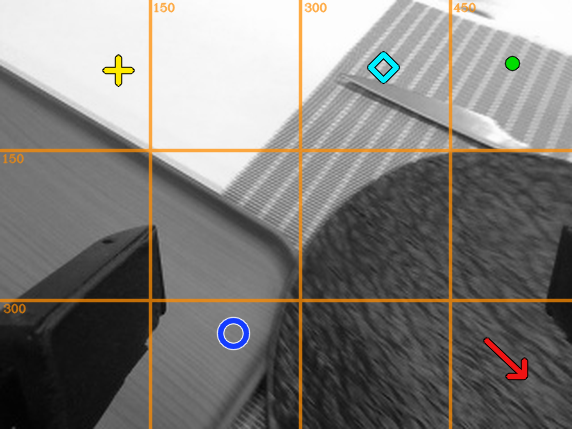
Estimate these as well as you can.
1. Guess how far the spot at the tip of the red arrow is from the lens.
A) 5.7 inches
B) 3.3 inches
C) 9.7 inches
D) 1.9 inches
A
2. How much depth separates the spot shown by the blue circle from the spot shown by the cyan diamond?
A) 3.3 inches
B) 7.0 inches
A
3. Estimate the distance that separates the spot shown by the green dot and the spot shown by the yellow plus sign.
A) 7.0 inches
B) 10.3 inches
B
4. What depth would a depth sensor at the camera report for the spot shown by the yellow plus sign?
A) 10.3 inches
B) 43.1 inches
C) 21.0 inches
A
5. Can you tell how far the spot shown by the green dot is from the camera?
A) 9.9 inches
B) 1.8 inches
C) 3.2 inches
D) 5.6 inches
A
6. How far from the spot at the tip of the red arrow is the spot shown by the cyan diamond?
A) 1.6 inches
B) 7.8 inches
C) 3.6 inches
B
